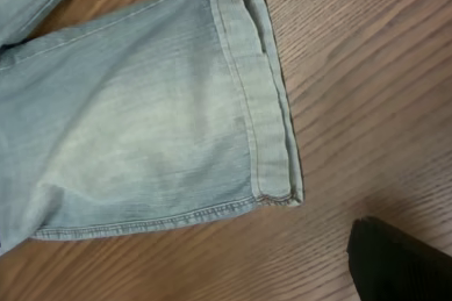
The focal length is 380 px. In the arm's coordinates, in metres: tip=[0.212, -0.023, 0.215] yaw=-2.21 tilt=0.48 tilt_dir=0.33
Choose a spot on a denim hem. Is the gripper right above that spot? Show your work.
Denim hem: pixel (228, 209)
Where the gripper would land: (287, 98)
Offset right in the image ≈ -0.043 m
Offset up in the image ≈ -0.100 m
Image right, in the arm's axes = (cos(yaw), sin(yaw)) = (cos(-2.21), sin(-2.21)) = (-0.597, -0.803)
Image up, in the arm's axes = (-sin(yaw), cos(yaw)) = (0.803, -0.597)
Move = offset right · image right + offset up · image up = -0.043 · (-0.597, -0.803) + (-0.100) · (0.803, -0.597) = (-0.055, 0.094) m
Target = tip + move = (0.212, -0.023) + (-0.055, 0.094) = (0.157, 0.071) m
Length of the move = √((-0.055)² + 0.094²) = 0.109 m
Lined up (within 0.02 m)? 0.109 ≥ 0.02, so no
